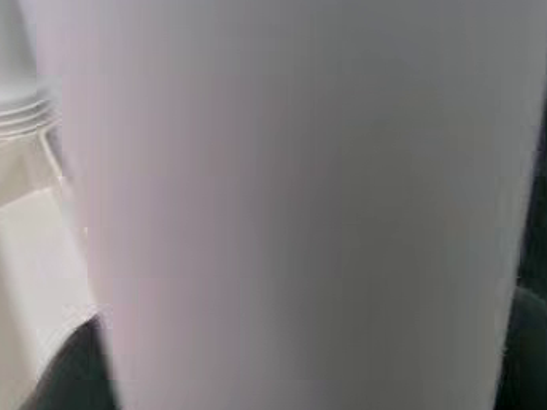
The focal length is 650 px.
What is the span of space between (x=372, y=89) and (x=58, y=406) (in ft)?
0.138

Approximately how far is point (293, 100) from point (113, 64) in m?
0.015

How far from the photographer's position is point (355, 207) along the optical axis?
54 mm

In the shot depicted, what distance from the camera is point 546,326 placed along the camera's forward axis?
0.069 m

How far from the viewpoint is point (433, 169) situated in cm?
5.4

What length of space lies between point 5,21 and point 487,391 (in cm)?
31.4

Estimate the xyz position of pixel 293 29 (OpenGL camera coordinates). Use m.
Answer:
(0.001, 0.013, -0.049)

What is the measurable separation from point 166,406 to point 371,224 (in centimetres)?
2.4

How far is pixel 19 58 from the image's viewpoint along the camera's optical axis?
321 mm

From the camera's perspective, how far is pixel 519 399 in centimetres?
6.1

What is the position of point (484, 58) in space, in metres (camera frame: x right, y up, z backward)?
(0.016, 0.011, -0.052)

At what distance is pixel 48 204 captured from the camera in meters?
0.336

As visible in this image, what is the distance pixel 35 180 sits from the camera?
33.7 cm

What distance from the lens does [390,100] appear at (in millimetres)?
51

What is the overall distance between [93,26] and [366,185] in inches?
0.99

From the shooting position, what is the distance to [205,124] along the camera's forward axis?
5.2cm

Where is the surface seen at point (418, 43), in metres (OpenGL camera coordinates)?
(0.011, 0.012, -0.050)
